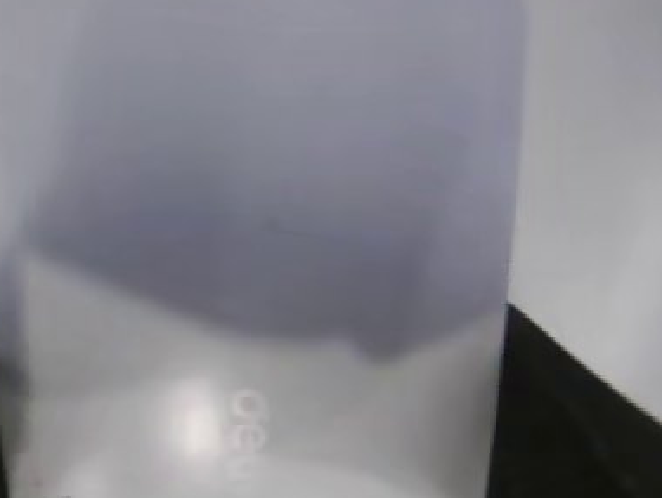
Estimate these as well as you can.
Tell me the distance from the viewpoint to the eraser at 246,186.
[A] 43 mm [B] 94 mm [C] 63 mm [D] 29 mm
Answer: B
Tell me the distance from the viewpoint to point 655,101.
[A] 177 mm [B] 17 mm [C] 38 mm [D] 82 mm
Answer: A
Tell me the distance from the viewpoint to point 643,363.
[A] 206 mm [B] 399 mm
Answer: A
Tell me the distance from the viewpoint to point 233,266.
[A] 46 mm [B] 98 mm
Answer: B
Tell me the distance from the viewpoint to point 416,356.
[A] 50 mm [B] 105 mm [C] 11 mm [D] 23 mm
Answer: B
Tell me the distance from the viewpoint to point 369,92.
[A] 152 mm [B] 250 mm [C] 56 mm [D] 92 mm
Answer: D
